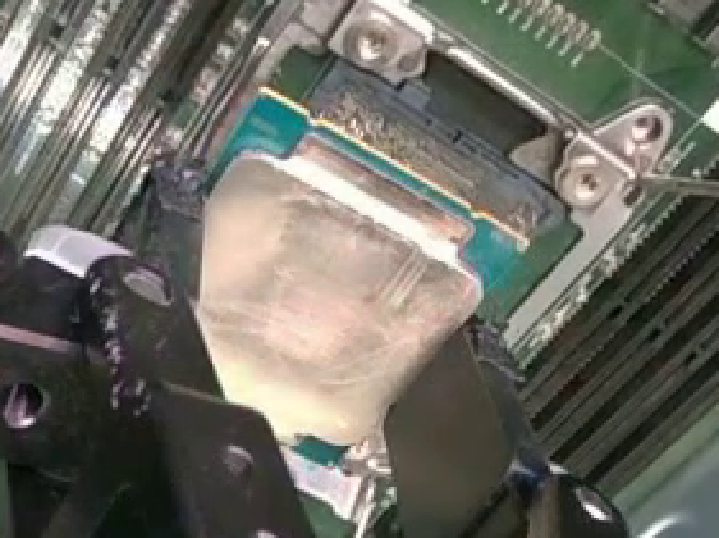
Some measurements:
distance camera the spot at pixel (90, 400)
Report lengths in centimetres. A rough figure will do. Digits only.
10
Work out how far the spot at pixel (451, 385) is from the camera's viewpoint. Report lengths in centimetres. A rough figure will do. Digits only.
15
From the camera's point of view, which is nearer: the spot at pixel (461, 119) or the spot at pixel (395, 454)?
spot at pixel (395, 454)
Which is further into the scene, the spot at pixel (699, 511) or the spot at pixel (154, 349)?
spot at pixel (699, 511)
